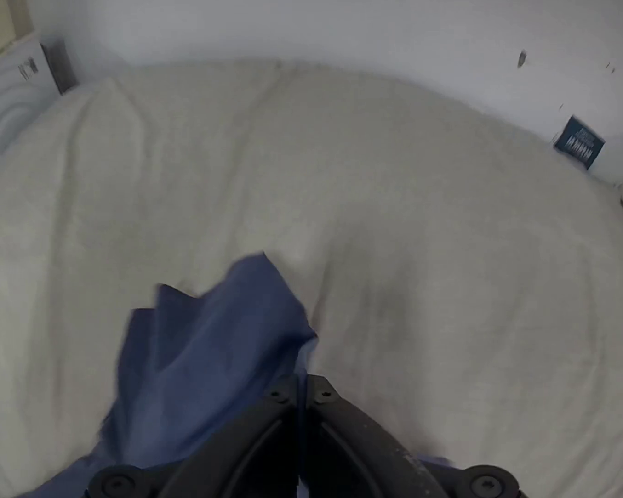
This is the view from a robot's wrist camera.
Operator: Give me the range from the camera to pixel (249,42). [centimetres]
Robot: About 55.9 cm
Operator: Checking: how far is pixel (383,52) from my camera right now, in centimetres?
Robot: About 51.7 cm
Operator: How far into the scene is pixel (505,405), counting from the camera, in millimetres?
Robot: About 165 mm
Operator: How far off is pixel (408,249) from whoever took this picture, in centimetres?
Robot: About 24.7 cm
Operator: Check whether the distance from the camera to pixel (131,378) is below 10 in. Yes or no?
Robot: Yes
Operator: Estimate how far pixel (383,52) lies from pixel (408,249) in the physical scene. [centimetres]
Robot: About 56.5 cm
